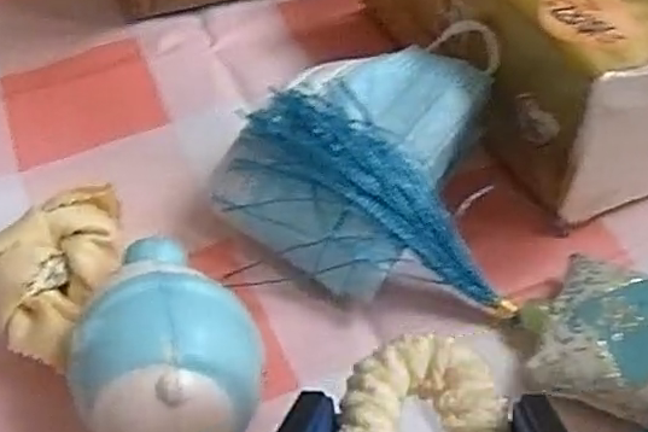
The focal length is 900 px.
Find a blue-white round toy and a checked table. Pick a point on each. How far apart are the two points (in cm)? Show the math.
Blue-white round toy: pixel (163, 355), depth ≈ 18.2 cm
Checked table: pixel (74, 68), depth ≈ 31.4 cm
Gap across the image ≈ 11.1 cm
Depth gap = 31.4 - 18.2 = 13.2 cm
Total distance = √(gap across the image² + depth gap²) = √(11.1² + 13.2²) = 17.2 cm
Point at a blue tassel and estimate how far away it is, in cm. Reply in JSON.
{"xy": [363, 186], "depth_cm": 24.4}
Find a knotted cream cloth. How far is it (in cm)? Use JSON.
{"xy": [48, 266], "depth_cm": 22.3}
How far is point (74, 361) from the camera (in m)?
0.186
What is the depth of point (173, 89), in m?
0.308
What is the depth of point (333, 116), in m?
0.252
